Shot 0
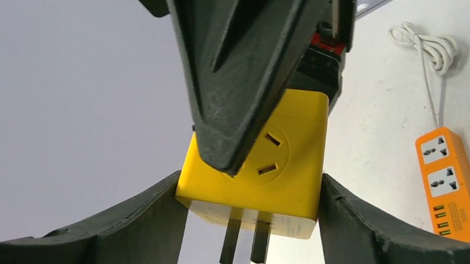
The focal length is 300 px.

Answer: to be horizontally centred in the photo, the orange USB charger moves left.
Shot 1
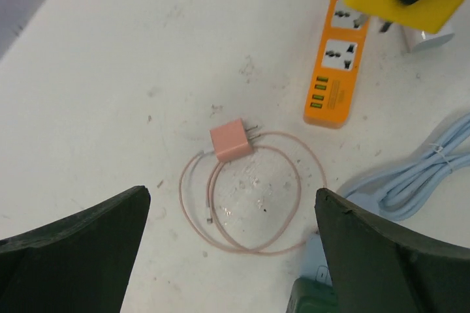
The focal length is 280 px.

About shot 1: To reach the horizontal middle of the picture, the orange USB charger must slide left.
